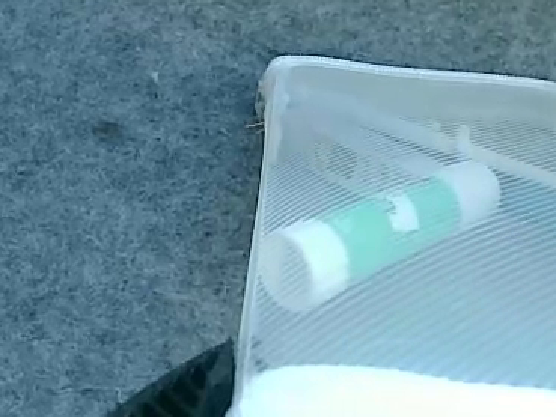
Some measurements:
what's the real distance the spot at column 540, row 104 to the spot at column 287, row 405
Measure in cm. About 20.2 centimetres
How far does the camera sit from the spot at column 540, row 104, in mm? About 264 millimetres
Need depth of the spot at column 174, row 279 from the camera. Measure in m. About 0.265 metres
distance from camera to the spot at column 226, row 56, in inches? About 11.2 inches
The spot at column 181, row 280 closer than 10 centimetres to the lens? No
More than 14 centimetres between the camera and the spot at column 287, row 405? No
